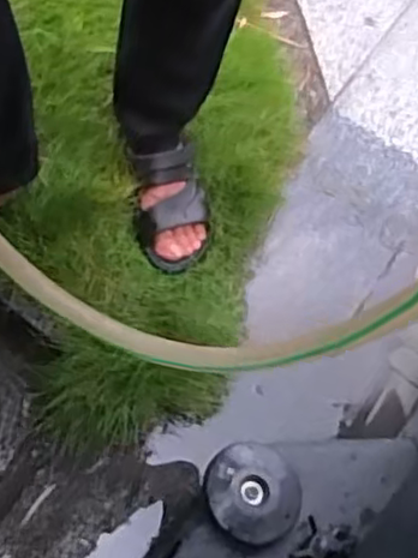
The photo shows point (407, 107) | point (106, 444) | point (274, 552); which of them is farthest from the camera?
point (407, 107)

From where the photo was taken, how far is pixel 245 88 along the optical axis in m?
1.168

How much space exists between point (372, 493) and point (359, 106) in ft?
2.131

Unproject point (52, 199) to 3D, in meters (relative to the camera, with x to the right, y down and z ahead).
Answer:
(-0.206, -0.104, 0.988)

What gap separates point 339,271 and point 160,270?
25.0 cm

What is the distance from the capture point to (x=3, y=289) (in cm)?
93.4

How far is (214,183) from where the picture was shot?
1.083 meters

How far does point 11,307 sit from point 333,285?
17.28 inches

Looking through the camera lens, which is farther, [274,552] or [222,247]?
[222,247]

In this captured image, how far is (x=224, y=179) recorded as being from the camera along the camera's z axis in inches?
42.93

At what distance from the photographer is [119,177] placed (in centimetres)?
101.8

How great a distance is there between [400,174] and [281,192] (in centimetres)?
19.9

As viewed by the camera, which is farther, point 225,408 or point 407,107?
point 407,107

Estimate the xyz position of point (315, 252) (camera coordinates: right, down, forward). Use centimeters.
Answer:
(14.5, -4.0, 111.2)

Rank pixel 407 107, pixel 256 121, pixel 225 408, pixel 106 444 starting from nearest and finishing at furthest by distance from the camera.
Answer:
1. pixel 106 444
2. pixel 225 408
3. pixel 256 121
4. pixel 407 107

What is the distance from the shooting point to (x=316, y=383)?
1.048m

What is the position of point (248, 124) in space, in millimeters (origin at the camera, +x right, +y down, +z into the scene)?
(56, -231, 1147)

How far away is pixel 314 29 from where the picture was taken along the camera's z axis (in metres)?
1.315

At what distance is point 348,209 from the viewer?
1.164 m

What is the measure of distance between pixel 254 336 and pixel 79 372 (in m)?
0.255

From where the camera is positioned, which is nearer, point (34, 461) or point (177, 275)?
point (34, 461)

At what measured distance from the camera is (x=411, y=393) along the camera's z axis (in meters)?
1.076

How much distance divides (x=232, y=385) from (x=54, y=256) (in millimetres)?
285
